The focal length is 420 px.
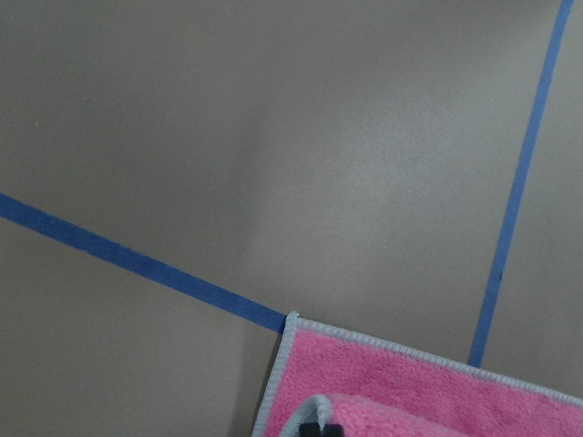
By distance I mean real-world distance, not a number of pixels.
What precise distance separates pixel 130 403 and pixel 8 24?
0.200 metres

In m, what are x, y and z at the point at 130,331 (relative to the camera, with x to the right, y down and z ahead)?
(-0.080, 0.056, 0.211)

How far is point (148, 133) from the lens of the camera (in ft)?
0.741

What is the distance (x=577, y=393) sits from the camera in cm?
28.7

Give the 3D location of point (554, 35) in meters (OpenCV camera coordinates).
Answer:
(0.204, -0.144, 0.326)

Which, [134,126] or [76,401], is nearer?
[76,401]

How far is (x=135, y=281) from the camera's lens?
8.44 inches

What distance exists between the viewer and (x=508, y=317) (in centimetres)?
27.8

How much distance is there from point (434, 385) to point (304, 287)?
9.9cm

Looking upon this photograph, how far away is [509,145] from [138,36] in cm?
25.2

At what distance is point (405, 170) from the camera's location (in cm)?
27.0

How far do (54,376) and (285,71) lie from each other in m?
0.204

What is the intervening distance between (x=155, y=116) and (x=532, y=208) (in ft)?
0.843

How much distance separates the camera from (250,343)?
227mm

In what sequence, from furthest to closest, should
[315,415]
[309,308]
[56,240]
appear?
[309,308]
[56,240]
[315,415]

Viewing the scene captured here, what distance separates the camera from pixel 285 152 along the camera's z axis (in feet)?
0.813

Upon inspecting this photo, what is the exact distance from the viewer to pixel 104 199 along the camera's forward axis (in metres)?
0.215

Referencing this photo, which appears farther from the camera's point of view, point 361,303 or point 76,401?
point 361,303

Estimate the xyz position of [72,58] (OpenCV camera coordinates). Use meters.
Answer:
(-0.114, -0.084, 0.219)

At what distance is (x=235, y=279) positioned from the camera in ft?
0.753

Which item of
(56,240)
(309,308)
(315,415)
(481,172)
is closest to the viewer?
(315,415)

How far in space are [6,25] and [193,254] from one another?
0.490 feet

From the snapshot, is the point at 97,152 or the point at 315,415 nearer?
the point at 315,415
